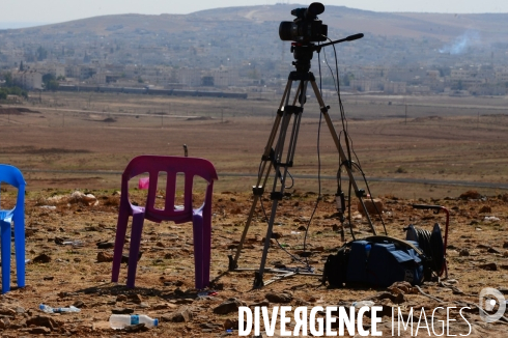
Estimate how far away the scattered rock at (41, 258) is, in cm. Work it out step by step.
Edge pixels: (32, 259), (51, 259)
Actual size ≈ 16.0 cm
Apparent size = 51 - 32 = 19 px
Focal length ≈ 950 px
Depth = focal length × actual size / apparent size = 950 × 16.0 / 19 = 800.0 cm
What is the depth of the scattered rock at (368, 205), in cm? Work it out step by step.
Edge pixels: (357, 207), (383, 206)
Actual size ≈ 32.2 cm
Apparent size = √((383 - 357)² + (207 - 206)²) = 26 px
Depth = focal length × actual size / apparent size = 950 × 32.2 / 26 = 1176.5 cm
